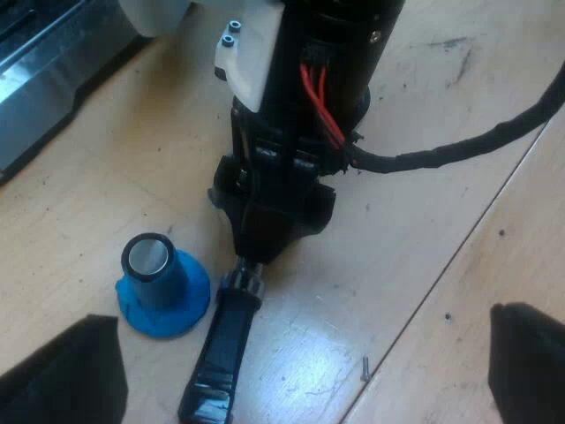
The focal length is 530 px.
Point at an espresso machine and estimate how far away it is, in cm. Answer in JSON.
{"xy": [40, 79], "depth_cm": 30.3}
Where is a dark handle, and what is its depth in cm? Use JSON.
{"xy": [221, 353], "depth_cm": 28.1}
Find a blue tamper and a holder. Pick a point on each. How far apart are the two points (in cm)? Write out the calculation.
Blue tamper: at (162, 283), depth ≈ 25.4 cm
Holder: at (169, 312), depth ≈ 29.0 cm
Difference in the image plane ≈ 2.0 cm
Depth difference = 29.0 − 25.4 = 3.6 cm
Distance = √(difference in the image plane² + depth difference²) = √(2.0² + 3.6²) = 4.1 cm
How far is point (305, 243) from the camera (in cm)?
33.2
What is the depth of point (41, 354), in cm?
9.7
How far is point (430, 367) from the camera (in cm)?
31.1
